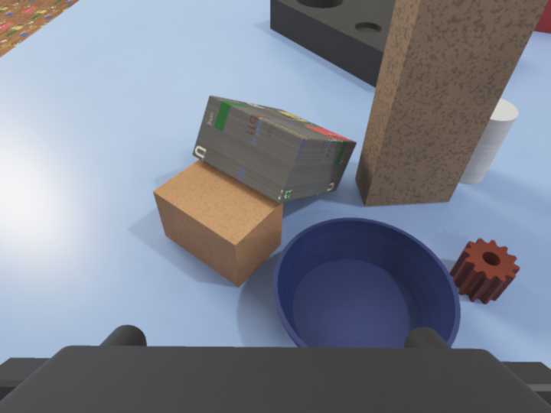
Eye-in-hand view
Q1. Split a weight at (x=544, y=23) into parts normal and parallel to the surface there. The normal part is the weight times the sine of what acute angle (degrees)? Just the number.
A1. 0

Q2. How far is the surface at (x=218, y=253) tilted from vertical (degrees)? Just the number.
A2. 0

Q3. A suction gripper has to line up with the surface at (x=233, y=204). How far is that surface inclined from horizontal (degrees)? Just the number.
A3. 0

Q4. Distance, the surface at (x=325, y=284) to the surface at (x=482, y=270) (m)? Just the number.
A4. 0.083

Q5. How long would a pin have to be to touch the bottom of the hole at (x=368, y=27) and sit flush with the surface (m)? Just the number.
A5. 0.006

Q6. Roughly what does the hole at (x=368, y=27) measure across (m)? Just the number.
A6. 0.028

